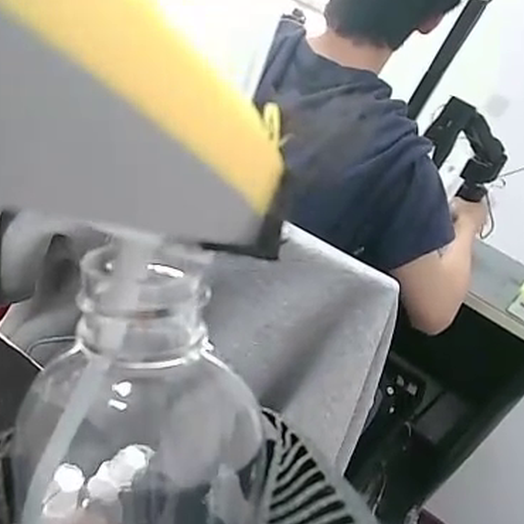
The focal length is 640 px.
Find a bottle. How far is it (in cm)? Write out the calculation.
Pixel: (136, 510)
Edges: (13, 453), (265, 453)
Size in the image = 265 − 13 = 252 px
Actual size ≈ 4.4 cm
Distance = focal length × actual size ÷ size in the image = 640 × 4.4 ÷ 252 = 11.2 cm
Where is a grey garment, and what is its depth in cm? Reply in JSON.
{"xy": [300, 323], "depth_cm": 67.8}
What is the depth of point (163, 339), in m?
0.105
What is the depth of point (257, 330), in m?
0.698
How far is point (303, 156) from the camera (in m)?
1.004
